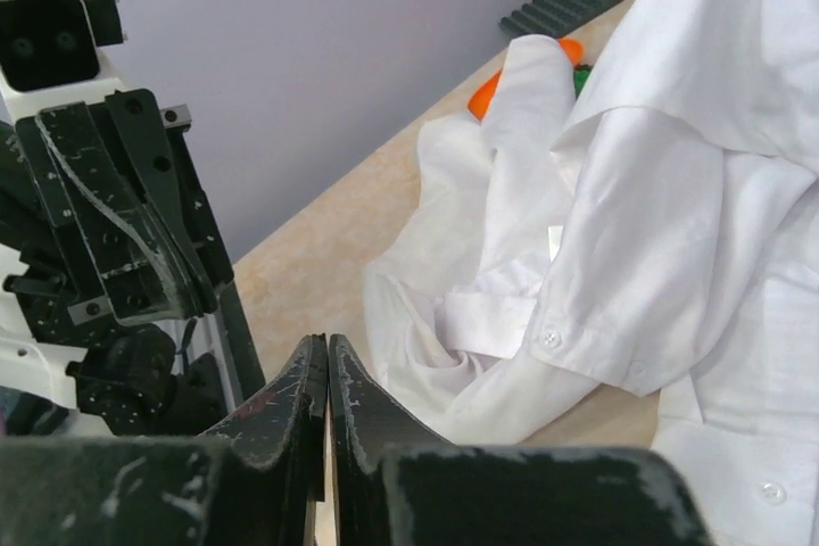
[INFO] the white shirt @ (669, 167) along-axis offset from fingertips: 18 centimeters.
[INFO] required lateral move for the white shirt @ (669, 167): Right.
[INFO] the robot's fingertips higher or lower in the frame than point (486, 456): Higher.
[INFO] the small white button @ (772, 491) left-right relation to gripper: Right.
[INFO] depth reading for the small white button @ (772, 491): 24 centimeters.
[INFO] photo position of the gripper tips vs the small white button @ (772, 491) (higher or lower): Higher.
